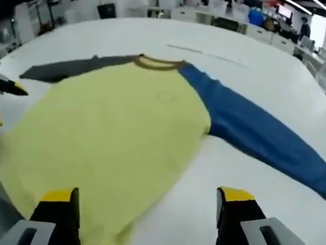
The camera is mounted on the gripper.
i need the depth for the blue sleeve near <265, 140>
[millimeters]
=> That's 205 millimeters.
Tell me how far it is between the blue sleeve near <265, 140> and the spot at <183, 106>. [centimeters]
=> It's about 15.1 centimeters.
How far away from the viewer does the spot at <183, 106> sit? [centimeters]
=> Around 25.1 centimeters.
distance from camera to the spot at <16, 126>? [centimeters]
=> The spot at <16, 126> sits about 20.4 centimeters away.
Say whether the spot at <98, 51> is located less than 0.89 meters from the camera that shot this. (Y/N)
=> Y
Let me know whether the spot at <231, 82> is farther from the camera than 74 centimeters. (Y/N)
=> N
